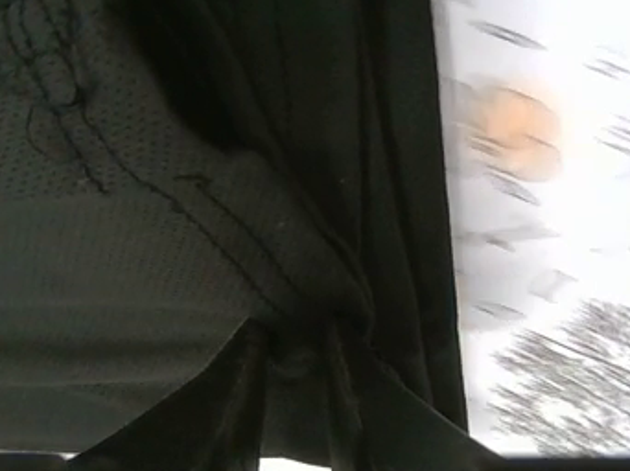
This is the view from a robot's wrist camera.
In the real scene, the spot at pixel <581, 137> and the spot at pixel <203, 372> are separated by 2.7 in, point to point.
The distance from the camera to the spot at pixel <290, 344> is 5.7 in.
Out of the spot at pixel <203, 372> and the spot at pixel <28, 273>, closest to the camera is the spot at pixel <203, 372>.
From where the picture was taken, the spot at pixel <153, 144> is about 4.8 in away.
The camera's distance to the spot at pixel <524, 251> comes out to 5.1 in.
